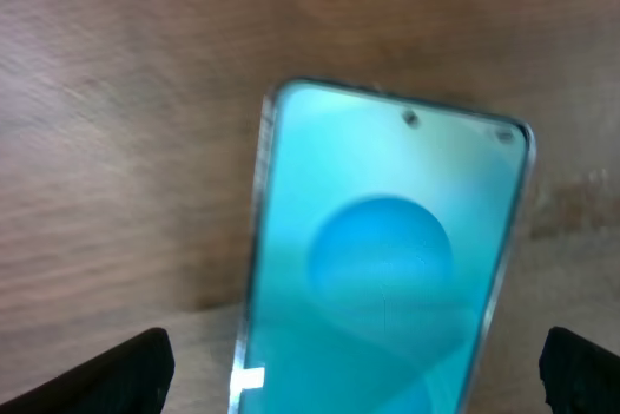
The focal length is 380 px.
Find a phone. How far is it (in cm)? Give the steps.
Pixel: (391, 172)
Opposite edges: (253, 249), (500, 278)
Size in pixels = sqrt((500 - 253)**2 + (278 - 249)**2) = 249 px
Real size ~ 7.7 cm
Depth = focal length * real size / size in pixels = 380 * 7.7 / 249 = 11.8 cm
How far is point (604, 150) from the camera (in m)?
0.12
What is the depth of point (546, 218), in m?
0.12
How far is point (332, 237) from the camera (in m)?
0.11
